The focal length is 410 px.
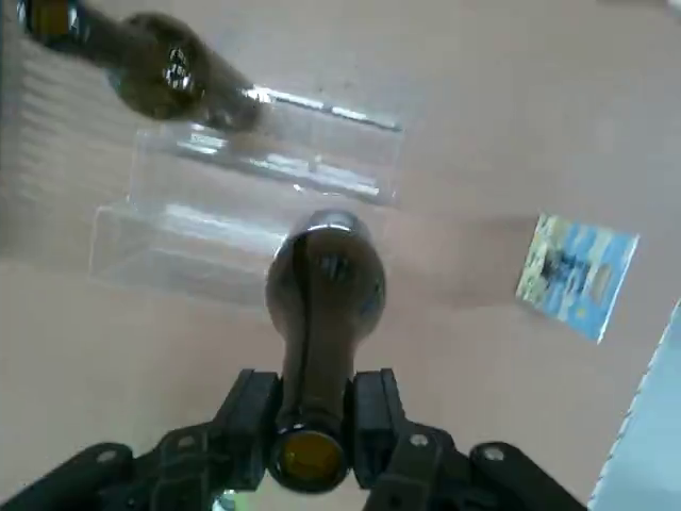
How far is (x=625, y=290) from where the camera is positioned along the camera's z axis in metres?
0.592

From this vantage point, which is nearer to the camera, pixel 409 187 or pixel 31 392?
pixel 409 187

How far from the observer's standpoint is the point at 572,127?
53.8 cm

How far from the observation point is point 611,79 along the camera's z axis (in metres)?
0.526

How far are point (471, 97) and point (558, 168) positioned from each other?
0.500ft

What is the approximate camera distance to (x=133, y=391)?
0.597 metres

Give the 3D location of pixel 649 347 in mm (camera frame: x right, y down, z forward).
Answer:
(461, 132, 615)

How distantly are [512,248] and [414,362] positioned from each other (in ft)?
0.703

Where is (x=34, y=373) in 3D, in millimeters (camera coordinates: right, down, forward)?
(-443, 162, 584)

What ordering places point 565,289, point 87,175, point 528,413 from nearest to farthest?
1. point 565,289
2. point 87,175
3. point 528,413

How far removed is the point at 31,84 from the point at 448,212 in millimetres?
547

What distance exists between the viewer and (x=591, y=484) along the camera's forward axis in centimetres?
67.0

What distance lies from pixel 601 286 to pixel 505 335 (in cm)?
18.1

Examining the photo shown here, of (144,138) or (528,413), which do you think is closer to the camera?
(144,138)

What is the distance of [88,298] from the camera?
1.844ft

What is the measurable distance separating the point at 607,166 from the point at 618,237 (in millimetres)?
168

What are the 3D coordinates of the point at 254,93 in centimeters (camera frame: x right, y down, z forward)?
(-11.1, -20.8, 51.0)

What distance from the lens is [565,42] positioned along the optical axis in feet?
1.686

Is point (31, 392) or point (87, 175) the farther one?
point (31, 392)

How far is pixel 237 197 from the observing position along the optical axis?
54.0 cm

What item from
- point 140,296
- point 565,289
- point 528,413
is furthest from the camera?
point 528,413

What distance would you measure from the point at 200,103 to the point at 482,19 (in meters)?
0.388

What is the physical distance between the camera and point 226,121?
429mm
